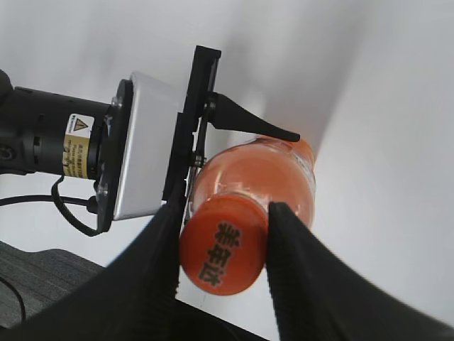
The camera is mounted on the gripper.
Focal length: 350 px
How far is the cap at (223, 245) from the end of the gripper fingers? about 11mm
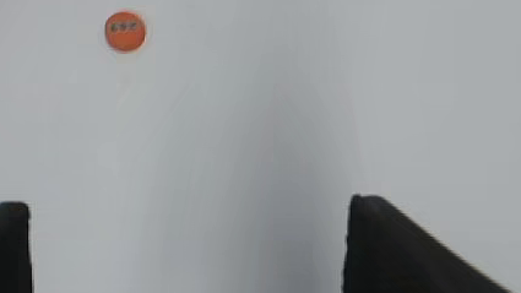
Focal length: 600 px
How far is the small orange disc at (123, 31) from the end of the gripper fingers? about 341mm
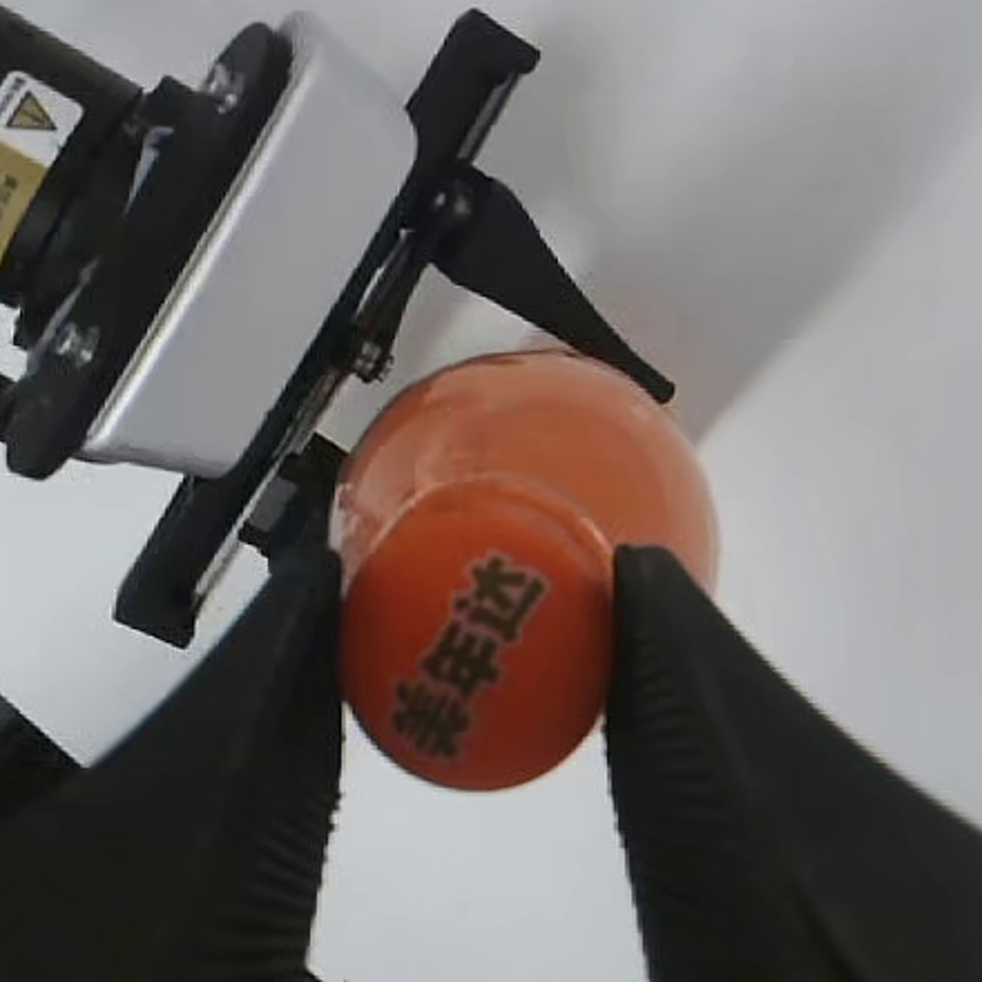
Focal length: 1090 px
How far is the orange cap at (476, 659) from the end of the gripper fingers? about 11mm
